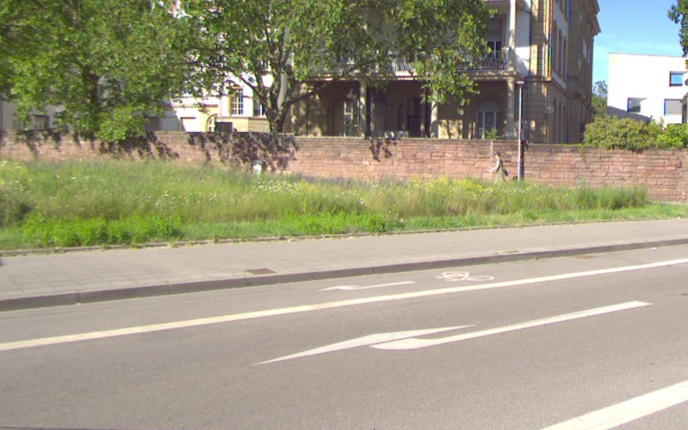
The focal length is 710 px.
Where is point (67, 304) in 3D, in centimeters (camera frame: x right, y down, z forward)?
(-295, 92, 835)

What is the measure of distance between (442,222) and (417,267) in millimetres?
4397

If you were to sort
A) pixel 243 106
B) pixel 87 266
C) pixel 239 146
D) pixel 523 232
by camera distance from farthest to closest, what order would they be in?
1. pixel 243 106
2. pixel 239 146
3. pixel 523 232
4. pixel 87 266

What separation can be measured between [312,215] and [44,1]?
1180 inches

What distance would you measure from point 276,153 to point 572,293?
25.5 m

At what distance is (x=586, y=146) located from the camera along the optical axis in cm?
2866

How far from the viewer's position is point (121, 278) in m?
9.28

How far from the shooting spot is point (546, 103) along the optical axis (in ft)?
133

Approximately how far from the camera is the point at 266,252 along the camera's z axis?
457 inches

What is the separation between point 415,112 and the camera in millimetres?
44203

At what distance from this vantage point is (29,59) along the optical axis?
34.3 metres

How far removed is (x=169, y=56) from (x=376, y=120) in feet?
51.4

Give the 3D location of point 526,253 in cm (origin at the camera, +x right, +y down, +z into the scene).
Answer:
(324, 66, 1241)

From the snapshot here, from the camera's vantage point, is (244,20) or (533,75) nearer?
(244,20)

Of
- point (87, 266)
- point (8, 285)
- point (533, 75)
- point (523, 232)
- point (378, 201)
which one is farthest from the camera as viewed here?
point (533, 75)

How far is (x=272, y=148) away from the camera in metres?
33.3

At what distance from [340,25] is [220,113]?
4602 centimetres

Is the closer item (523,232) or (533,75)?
(523,232)

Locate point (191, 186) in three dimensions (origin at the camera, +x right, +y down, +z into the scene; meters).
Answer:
(-3.37, -0.64, 16.78)

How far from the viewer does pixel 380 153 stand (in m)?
31.2

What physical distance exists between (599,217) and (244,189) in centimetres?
907

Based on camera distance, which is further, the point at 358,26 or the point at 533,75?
the point at 533,75

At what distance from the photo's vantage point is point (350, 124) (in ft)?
141
